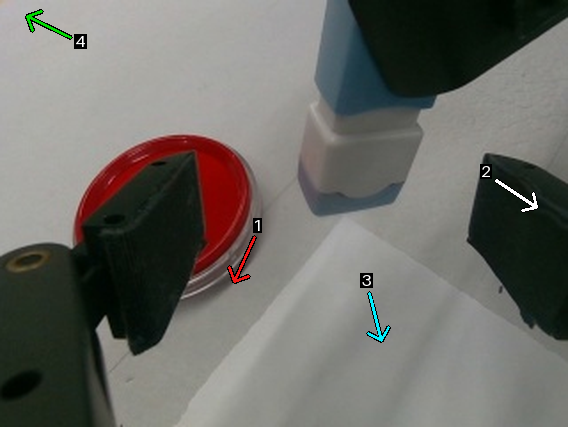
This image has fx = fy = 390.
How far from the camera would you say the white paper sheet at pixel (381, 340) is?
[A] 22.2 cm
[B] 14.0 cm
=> [B]
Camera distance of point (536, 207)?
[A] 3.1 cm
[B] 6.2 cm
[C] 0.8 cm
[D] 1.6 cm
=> [B]
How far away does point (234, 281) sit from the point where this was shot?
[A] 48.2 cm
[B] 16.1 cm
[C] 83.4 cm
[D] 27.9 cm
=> [B]
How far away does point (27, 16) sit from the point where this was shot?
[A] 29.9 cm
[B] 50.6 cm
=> [A]
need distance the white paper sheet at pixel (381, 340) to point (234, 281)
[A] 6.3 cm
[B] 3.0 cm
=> [A]
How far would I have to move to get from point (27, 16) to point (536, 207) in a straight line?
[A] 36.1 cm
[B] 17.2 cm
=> [A]
